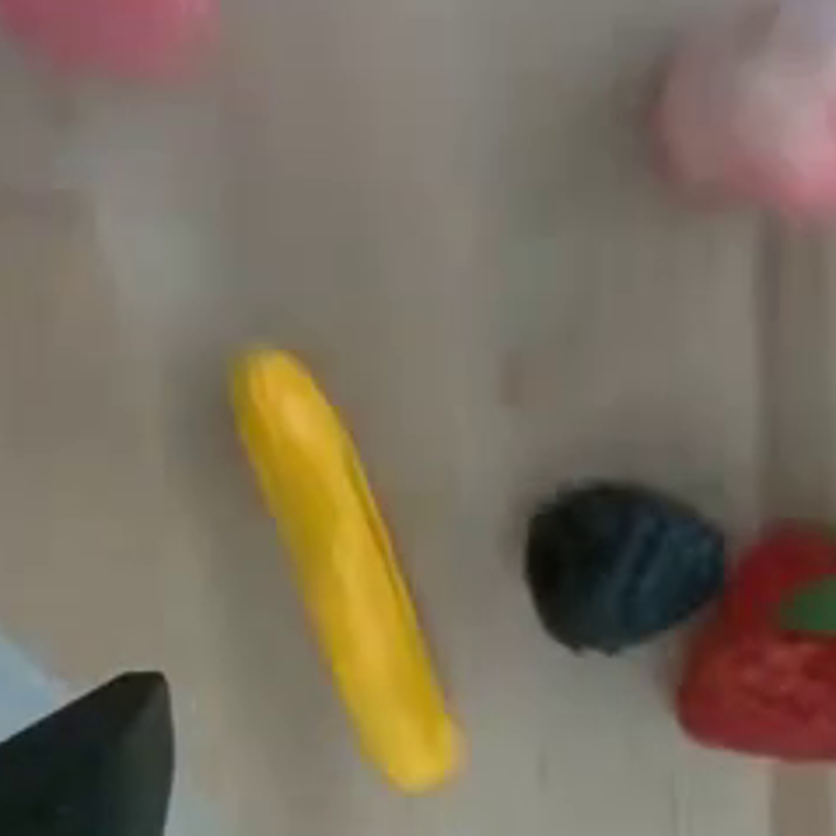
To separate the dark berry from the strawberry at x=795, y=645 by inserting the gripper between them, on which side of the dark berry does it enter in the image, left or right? right
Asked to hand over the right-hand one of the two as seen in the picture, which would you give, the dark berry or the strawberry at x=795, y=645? the strawberry
